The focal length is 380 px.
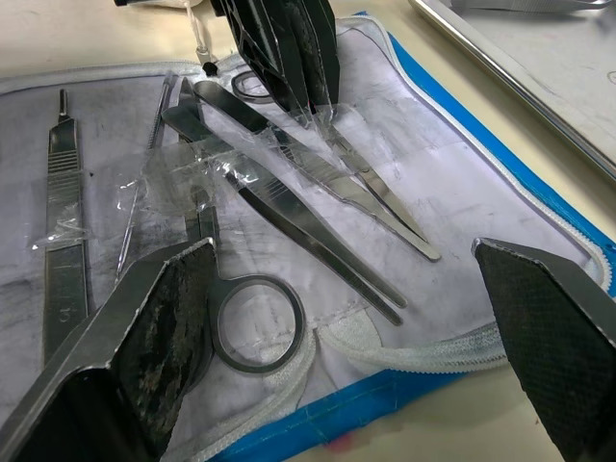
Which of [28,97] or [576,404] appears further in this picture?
[28,97]

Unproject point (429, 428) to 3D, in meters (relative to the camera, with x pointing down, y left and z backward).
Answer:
(0.048, -0.029, -0.091)

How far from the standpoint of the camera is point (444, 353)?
0.097 m

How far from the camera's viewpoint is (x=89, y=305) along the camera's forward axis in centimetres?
9.9

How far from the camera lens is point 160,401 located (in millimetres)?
67

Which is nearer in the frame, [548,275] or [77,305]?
[548,275]

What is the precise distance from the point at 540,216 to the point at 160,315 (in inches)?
4.81

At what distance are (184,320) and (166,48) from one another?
0.182m

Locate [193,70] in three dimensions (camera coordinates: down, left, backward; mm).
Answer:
(-77, 56, -184)

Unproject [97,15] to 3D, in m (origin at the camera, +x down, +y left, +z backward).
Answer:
(-0.135, 0.134, -0.238)

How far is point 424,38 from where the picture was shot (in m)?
0.220

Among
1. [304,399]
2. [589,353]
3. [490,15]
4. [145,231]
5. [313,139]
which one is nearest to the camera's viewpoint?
[589,353]

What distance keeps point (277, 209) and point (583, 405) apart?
0.091 m

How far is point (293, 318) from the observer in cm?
10.5

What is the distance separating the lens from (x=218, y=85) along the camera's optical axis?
17.3cm

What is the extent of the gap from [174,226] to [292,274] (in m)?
0.040

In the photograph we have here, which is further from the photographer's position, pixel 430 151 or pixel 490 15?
pixel 490 15

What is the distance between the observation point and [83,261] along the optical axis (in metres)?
0.106

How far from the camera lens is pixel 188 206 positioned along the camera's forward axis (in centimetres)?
12.2

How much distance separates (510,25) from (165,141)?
214 millimetres

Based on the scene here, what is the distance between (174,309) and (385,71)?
6.25 inches

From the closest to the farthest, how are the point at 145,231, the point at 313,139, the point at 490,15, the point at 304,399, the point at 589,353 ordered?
1. the point at 589,353
2. the point at 304,399
3. the point at 145,231
4. the point at 313,139
5. the point at 490,15

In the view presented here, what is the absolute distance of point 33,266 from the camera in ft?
0.344
